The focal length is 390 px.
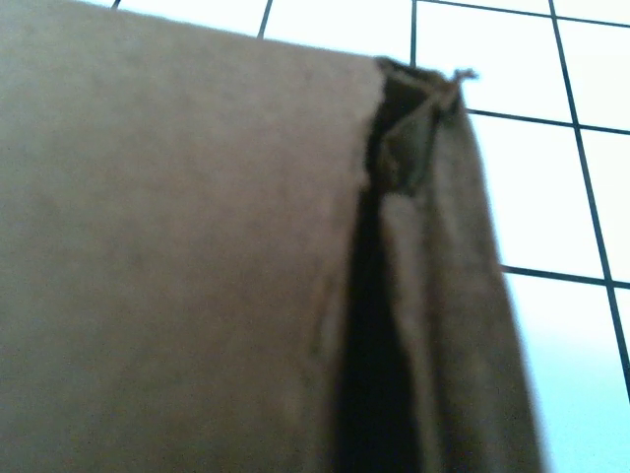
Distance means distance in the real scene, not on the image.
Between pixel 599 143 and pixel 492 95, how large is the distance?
0.068m

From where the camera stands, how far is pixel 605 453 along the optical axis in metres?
0.157

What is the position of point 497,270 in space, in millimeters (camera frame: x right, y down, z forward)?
(91, 15, 192)

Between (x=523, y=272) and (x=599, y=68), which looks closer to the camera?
(x=523, y=272)

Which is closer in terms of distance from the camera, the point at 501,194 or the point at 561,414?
the point at 561,414

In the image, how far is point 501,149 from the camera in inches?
8.69

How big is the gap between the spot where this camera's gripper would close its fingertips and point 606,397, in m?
0.148

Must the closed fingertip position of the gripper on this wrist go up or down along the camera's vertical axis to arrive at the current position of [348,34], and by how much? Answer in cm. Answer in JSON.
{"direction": "up", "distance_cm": 17.0}

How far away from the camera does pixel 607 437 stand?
16.0cm

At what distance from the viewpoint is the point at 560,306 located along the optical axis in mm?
183

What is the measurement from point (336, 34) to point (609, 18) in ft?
0.653

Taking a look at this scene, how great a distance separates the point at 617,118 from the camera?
0.773 feet

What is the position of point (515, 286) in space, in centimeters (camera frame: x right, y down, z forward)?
(9.6, 2.2, 18.6)

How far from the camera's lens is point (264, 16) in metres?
0.258

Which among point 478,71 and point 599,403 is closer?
point 599,403

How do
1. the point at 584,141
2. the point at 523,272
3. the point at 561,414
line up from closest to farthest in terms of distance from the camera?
1. the point at 561,414
2. the point at 523,272
3. the point at 584,141

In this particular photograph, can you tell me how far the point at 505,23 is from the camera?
10.56 inches

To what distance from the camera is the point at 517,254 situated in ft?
0.634

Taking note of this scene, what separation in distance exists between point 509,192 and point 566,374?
0.094 meters

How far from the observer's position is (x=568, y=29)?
0.269 meters

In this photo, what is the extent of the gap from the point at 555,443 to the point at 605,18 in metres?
0.290

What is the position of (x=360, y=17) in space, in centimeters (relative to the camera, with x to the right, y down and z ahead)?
(3.1, -15.2, 26.2)

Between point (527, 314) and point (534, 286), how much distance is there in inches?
0.61

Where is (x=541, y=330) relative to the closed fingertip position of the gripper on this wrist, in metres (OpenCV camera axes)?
(0.102, 0.007, 0.084)

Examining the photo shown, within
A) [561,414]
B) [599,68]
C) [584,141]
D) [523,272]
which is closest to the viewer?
[561,414]
